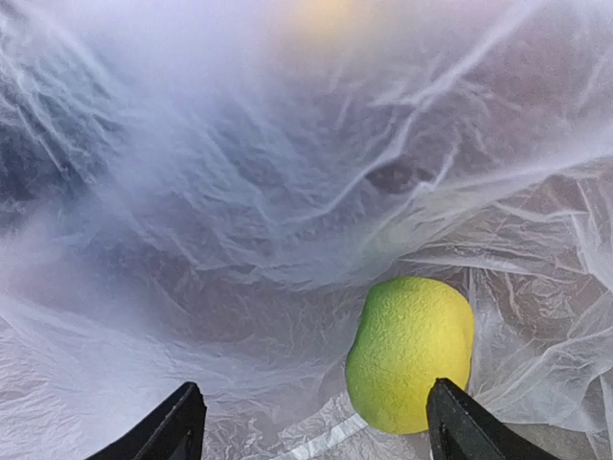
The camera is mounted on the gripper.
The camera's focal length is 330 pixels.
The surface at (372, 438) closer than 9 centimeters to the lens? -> No.
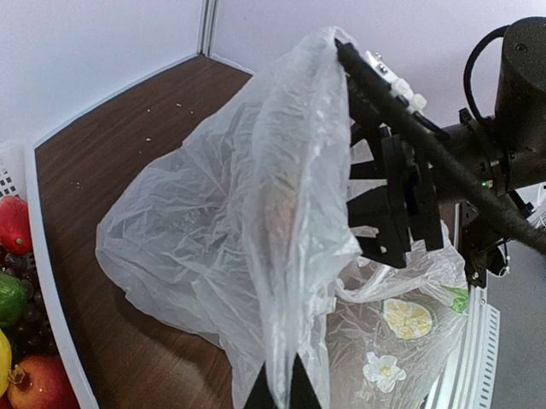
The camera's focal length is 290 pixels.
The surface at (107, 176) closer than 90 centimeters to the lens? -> Yes.
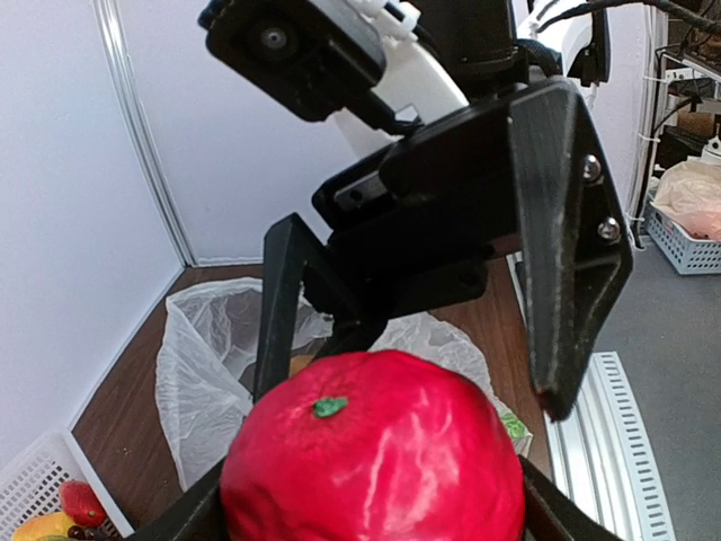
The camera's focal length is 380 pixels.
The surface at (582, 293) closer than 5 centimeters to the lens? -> No.
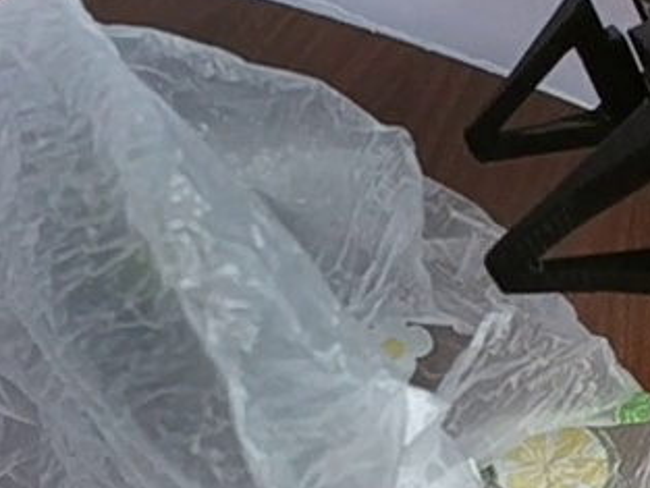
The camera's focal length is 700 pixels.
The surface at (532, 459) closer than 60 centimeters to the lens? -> Yes.
